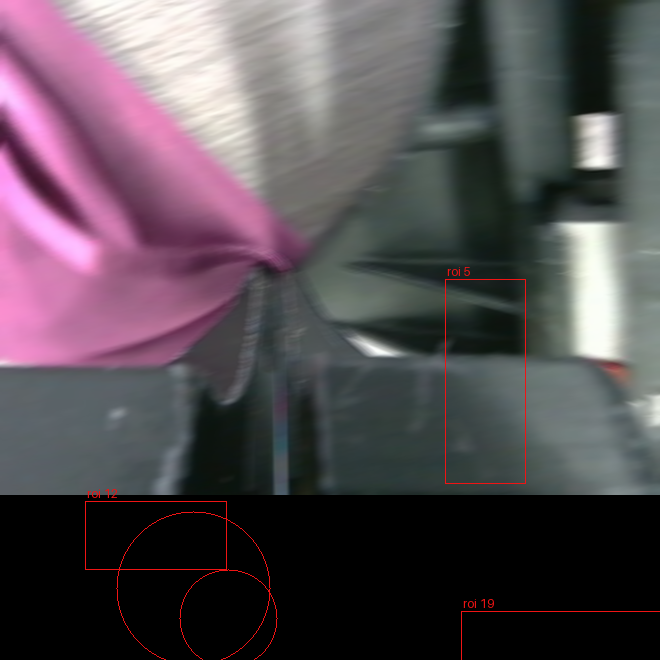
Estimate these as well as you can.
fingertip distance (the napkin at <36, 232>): 7 cm.
